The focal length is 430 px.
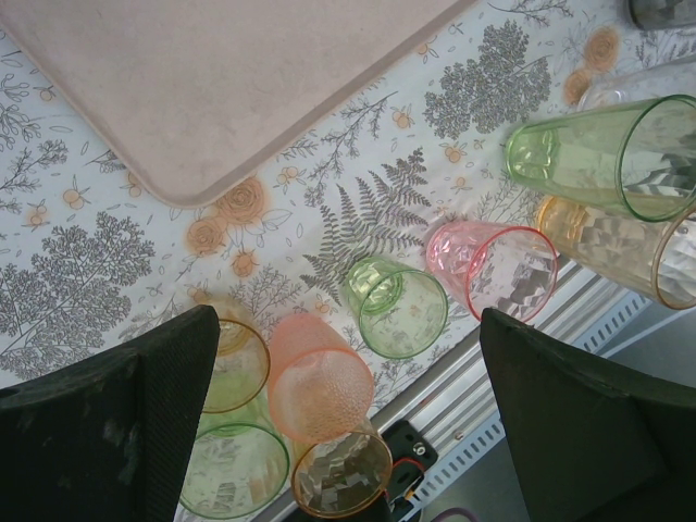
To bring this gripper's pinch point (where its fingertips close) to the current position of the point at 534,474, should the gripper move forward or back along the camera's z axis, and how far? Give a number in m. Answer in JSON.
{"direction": "back", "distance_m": 0.045}

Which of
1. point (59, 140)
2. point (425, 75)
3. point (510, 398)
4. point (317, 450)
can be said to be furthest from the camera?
point (317, 450)

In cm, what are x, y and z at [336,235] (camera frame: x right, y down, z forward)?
(-0.6, -2.3, 37.8)

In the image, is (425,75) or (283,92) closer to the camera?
(283,92)

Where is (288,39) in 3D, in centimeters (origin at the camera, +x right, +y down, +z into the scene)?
(-4.2, -17.0, 32.3)

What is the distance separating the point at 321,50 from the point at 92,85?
16.8 cm

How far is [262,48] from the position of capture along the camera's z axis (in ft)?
1.048

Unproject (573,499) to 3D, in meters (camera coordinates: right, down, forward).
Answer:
(0.047, 0.049, 0.086)

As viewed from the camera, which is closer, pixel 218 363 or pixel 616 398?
pixel 616 398

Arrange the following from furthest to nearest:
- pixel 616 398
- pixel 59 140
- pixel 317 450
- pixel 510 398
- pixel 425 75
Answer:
pixel 317 450 > pixel 425 75 > pixel 59 140 > pixel 510 398 > pixel 616 398

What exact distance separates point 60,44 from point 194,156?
4.31 inches

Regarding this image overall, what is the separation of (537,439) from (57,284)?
1.153 ft

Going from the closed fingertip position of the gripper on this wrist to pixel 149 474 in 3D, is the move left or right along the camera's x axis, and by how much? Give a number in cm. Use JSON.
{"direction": "left", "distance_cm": 4.7}

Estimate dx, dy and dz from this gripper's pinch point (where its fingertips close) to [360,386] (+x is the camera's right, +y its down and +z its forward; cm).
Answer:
(1.1, 7.4, 16.6)

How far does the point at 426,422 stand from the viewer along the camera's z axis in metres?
0.462

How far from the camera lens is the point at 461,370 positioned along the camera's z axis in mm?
456

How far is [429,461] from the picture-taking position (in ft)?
1.507

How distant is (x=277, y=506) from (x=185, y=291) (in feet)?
0.826

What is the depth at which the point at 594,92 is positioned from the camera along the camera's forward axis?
397 millimetres

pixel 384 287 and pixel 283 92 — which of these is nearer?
pixel 283 92

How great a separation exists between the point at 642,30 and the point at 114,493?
1.761ft

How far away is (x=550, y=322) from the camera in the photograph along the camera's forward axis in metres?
0.472

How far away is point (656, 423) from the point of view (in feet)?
0.206

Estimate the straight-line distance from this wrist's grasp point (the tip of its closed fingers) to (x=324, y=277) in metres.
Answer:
0.237

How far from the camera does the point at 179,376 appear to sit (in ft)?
0.381

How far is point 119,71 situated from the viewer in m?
0.299

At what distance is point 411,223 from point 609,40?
0.258 meters
